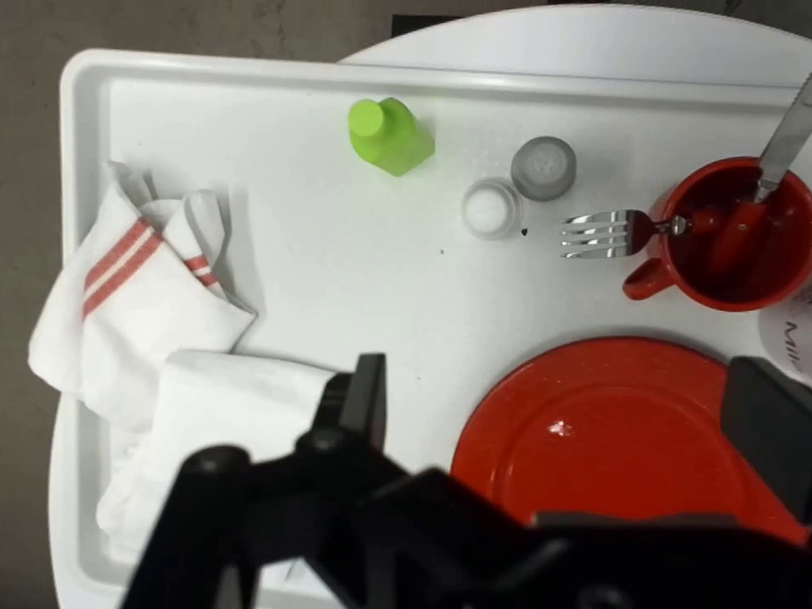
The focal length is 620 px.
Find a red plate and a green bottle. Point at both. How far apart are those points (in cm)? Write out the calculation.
Red plate: pixel (594, 438), depth ≈ 46.6 cm
Green bottle: pixel (391, 138), depth ≈ 36.9 cm
Offset across the image ≈ 24.7 cm
Depth offset = 46.6 − 36.9 = 9.7 cm
Straight-line distance = √(offset across the image² + depth offset²) = √(24.7² + 9.7²) = 26.5 cm
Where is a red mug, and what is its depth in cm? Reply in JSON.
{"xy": [767, 273], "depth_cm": 39.1}
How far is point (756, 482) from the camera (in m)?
0.446
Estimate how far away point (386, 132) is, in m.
0.355
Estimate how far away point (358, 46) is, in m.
1.229
